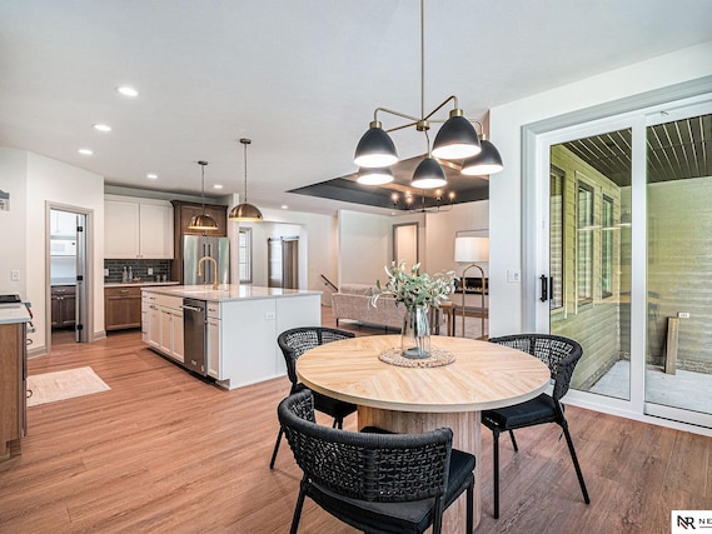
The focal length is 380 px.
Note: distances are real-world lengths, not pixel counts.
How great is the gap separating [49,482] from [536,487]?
2.66 meters

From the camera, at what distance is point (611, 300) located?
116 inches

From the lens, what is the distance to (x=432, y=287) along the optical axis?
1.79 meters

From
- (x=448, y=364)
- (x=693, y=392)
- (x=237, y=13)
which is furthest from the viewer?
(x=693, y=392)

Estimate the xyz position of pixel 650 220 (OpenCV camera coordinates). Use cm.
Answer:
(213, -33, 274)

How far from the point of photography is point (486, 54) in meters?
2.51

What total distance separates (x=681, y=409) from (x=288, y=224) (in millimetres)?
8069

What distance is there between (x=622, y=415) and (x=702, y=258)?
1.25 meters

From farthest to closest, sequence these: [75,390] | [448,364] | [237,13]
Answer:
[75,390], [237,13], [448,364]

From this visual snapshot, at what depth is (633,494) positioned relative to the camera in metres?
1.92

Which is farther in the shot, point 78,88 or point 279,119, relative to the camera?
point 279,119

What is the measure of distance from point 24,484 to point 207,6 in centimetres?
277

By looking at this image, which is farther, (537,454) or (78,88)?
(78,88)

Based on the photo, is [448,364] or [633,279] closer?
[448,364]

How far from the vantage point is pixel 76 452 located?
2.48m

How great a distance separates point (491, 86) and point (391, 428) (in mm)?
2635

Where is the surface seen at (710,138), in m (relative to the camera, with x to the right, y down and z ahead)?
(2.44, -0.89, 2.61)

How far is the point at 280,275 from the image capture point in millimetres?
9952

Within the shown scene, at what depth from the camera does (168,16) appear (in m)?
2.13

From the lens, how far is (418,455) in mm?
1074

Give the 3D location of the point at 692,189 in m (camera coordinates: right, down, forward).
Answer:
(2.36, -0.54, 2.65)

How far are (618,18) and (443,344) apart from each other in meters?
2.09

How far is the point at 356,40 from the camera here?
2.35 metres
